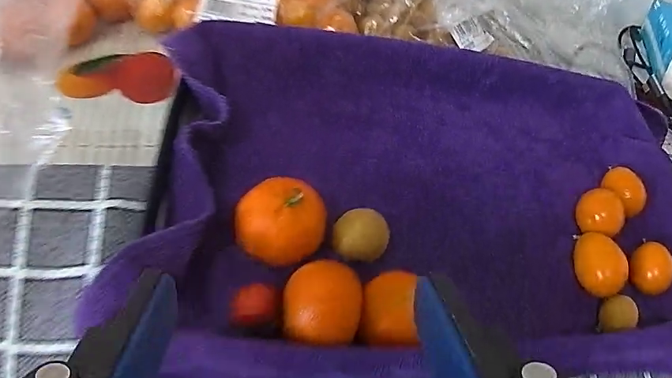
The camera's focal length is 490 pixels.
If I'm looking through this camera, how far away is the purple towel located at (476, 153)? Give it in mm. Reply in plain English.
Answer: From the lens, the purple towel located at (476, 153) is about 296 mm away.
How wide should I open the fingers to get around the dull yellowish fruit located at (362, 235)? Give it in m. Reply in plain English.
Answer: Measured across, the dull yellowish fruit located at (362, 235) comes to 0.028 m.
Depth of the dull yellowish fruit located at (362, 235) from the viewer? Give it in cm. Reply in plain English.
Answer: From where the picture was taken, the dull yellowish fruit located at (362, 235) is about 22.4 cm away.
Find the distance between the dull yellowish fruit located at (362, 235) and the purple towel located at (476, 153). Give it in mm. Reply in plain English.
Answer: Taking depth into account, the dull yellowish fruit located at (362, 235) and the purple towel located at (476, 153) are 117 mm apart.
